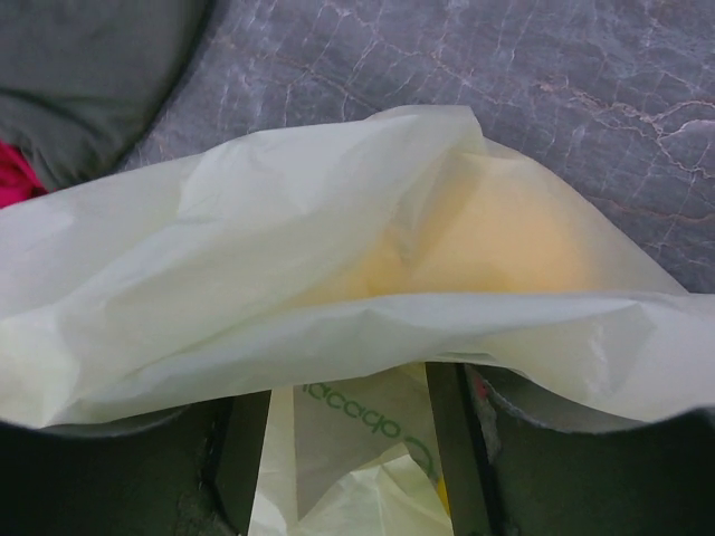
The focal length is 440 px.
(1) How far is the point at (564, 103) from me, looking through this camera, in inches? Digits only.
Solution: 7.5
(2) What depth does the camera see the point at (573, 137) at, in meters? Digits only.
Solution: 0.190
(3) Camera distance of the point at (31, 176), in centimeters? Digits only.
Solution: 24.3
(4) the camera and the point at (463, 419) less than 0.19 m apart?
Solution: yes
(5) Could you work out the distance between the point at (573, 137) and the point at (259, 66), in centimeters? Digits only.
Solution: 15.5
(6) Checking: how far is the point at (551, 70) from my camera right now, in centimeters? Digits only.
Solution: 19.0
